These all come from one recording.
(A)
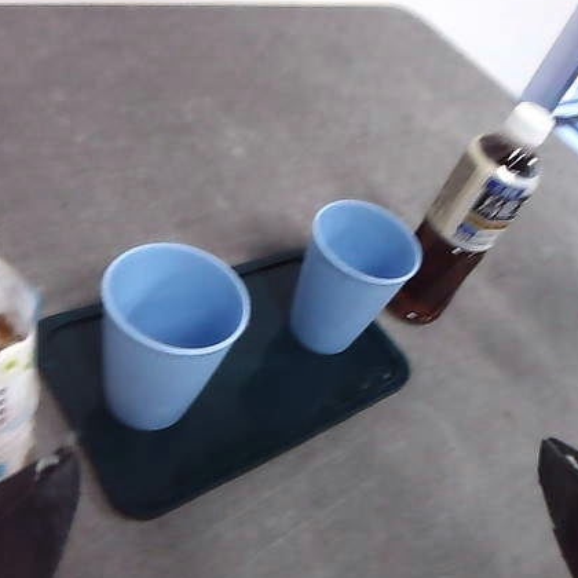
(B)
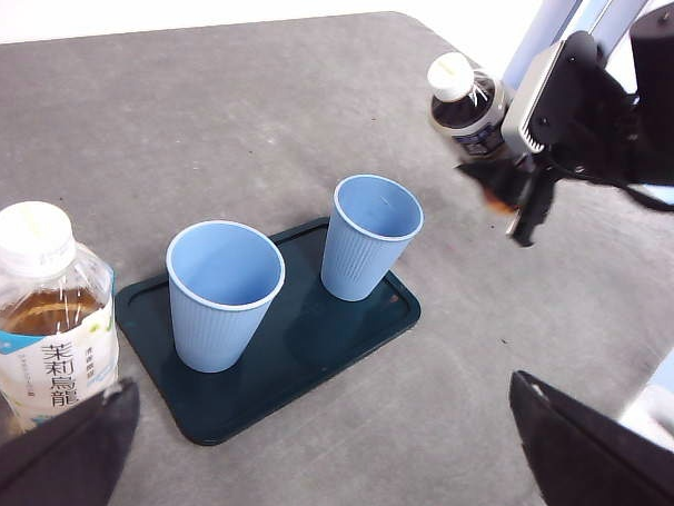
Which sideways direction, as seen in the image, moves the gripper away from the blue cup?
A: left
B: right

B

